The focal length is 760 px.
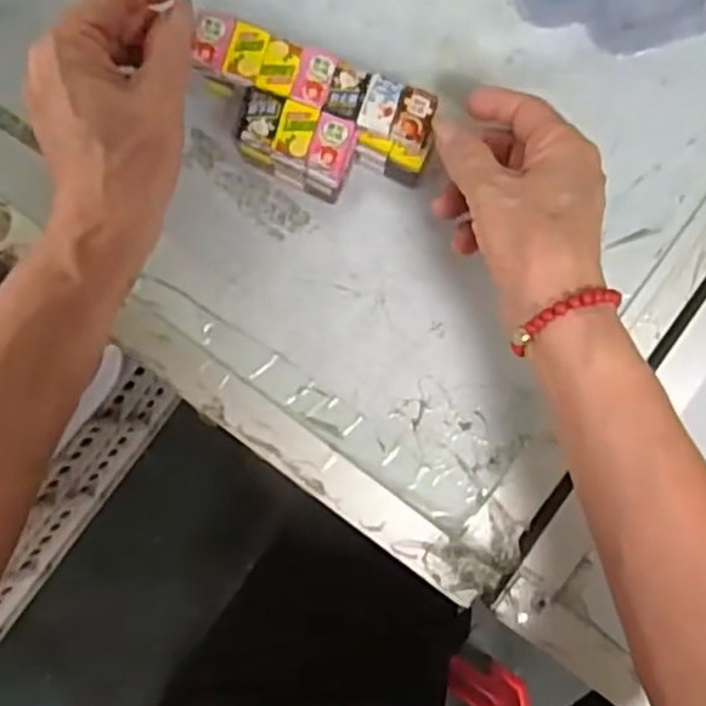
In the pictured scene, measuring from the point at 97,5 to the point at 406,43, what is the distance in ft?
0.50

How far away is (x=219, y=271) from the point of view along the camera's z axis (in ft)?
1.31

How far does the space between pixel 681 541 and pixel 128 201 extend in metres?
0.26

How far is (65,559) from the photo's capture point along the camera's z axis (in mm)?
1062

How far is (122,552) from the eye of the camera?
1120mm

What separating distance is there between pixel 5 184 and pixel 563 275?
0.934ft

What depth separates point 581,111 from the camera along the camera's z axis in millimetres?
400

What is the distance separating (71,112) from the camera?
0.32m

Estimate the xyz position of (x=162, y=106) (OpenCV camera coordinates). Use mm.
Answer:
(-77, -103, 340)

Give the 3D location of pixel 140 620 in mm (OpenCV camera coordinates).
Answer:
(-298, 389, 1123)

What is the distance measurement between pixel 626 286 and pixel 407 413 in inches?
5.28

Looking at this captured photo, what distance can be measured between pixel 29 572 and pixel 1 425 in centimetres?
79.2

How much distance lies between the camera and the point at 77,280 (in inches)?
12.59

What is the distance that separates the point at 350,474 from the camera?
1.263 feet

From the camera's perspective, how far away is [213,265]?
1.309 feet

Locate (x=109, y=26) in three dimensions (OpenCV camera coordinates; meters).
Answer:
(-0.100, -0.138, 0.347)

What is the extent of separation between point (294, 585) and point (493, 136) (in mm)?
357

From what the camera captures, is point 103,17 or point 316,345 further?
point 316,345

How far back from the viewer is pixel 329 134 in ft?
1.21
